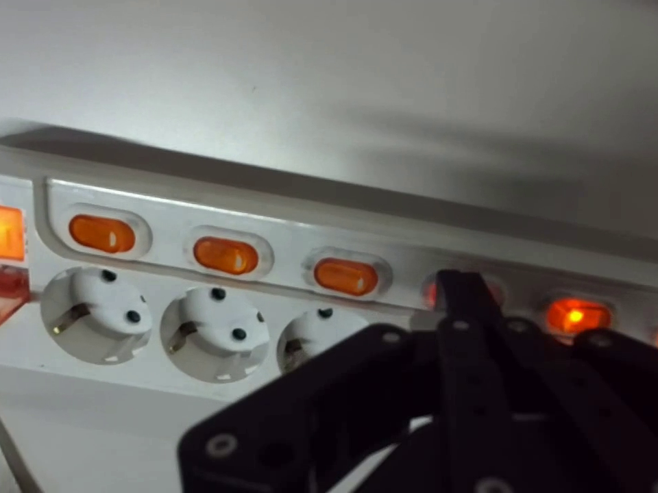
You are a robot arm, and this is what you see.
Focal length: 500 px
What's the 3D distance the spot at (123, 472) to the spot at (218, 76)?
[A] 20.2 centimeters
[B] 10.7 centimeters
A
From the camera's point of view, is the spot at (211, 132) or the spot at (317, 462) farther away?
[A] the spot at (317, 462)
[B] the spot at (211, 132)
B
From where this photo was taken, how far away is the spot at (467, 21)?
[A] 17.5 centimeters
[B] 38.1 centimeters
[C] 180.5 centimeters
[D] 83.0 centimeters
A
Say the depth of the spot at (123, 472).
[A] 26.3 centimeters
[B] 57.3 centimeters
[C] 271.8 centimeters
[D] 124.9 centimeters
A
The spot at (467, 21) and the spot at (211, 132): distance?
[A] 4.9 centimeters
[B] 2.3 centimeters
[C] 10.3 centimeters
C
